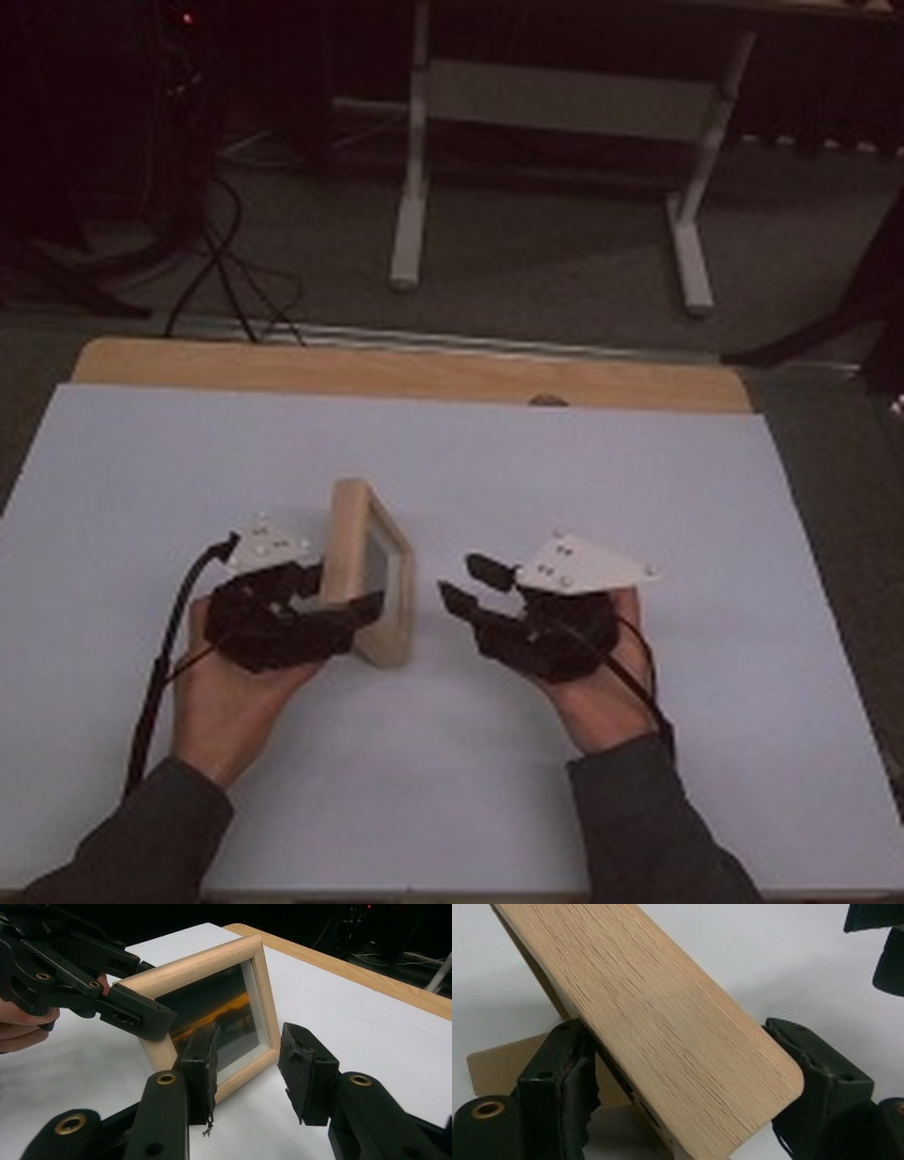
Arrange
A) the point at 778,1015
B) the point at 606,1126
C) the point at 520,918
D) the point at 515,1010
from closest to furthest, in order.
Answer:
the point at 520,918 < the point at 606,1126 < the point at 515,1010 < the point at 778,1015

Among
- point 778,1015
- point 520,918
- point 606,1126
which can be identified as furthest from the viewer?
point 778,1015

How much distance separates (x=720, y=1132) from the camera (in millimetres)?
66

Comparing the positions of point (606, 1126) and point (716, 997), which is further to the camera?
point (606, 1126)

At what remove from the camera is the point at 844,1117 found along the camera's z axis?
0.241 ft

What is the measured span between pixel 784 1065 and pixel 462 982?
0.202m

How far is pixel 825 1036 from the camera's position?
0.892ft

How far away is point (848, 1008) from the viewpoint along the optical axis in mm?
302

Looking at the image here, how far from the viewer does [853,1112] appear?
0.240 feet

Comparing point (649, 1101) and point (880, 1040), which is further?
point (880, 1040)

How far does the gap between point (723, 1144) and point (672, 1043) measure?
0.021 m

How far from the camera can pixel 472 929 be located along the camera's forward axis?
8.99 inches

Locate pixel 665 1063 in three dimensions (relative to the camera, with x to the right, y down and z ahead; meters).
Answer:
(-0.002, 0.006, 0.064)

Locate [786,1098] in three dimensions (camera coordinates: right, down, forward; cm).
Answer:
(1.8, 1.1, 6.3)

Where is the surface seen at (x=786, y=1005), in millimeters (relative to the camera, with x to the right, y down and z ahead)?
(81, -20, 280)

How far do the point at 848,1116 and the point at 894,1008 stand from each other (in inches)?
11.60

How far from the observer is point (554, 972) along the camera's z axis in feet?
0.228

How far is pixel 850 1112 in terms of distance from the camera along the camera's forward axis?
73 millimetres

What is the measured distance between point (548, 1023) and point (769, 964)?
7.55 inches

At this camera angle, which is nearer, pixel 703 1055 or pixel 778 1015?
pixel 703 1055

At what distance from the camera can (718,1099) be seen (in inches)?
2.40

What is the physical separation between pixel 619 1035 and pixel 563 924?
3.8 cm

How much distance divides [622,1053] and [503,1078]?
0.408 feet
